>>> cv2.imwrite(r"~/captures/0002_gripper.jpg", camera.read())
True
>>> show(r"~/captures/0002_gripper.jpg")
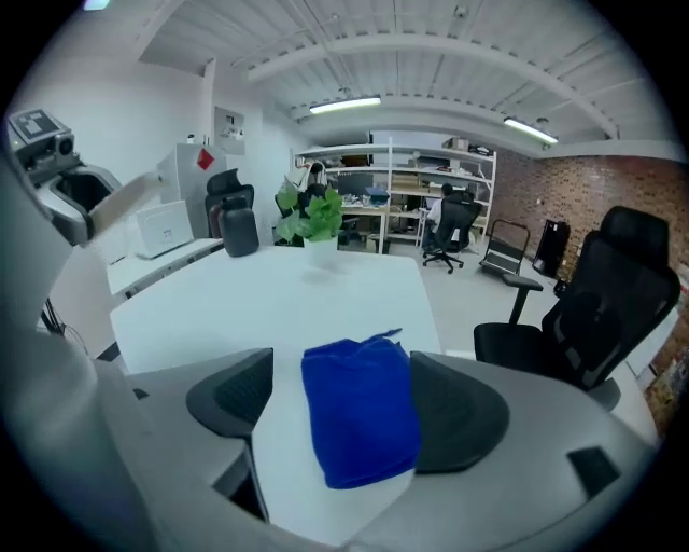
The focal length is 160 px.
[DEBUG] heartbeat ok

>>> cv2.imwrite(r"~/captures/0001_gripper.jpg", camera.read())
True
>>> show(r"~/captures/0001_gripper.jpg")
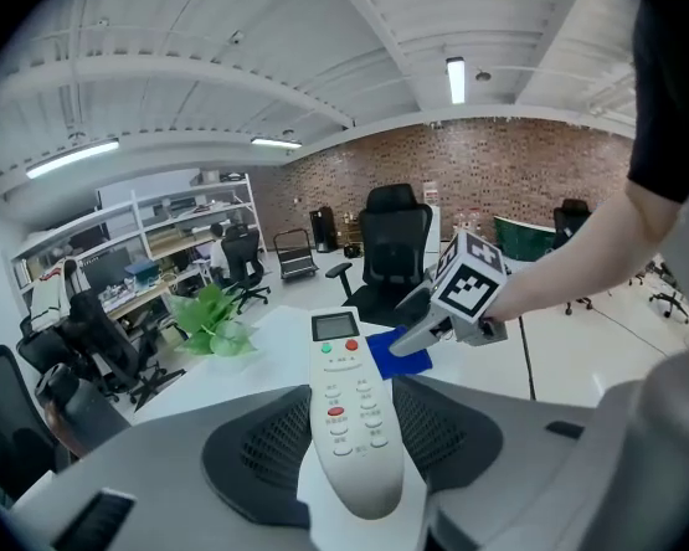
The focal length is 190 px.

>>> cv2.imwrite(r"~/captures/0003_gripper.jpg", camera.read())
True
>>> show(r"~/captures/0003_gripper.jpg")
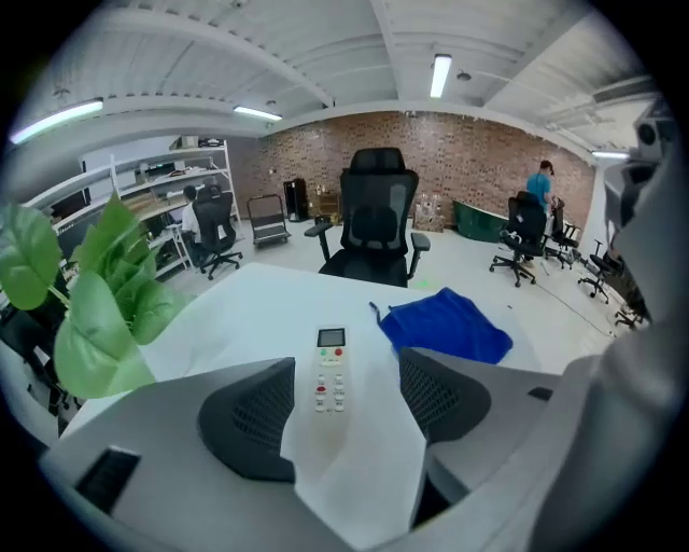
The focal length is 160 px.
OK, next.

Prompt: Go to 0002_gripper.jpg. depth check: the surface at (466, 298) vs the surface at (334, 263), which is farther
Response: The surface at (466, 298)

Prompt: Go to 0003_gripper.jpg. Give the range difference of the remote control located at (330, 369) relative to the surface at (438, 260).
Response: -1.87 meters

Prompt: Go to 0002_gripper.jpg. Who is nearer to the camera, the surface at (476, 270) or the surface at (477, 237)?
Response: The surface at (476, 270)

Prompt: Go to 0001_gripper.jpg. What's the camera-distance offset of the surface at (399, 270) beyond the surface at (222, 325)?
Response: 0.98 meters

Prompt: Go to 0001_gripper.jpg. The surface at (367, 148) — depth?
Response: 3.59 meters

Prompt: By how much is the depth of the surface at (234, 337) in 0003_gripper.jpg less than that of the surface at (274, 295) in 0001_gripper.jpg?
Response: 2.41 meters

